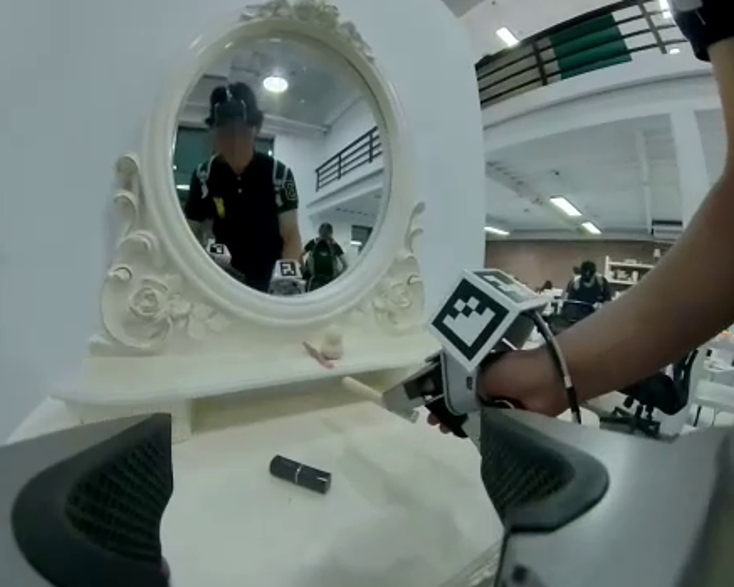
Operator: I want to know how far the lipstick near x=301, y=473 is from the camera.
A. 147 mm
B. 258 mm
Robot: B
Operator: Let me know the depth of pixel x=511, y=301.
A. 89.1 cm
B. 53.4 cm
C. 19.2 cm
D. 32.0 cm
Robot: C
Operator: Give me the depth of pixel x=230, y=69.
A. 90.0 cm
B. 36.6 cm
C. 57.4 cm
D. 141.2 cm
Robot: B
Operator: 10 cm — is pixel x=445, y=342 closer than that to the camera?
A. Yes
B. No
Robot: B
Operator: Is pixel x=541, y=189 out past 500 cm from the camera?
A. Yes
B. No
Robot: B
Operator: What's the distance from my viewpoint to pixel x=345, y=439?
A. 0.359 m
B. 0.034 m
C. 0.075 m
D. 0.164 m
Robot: A
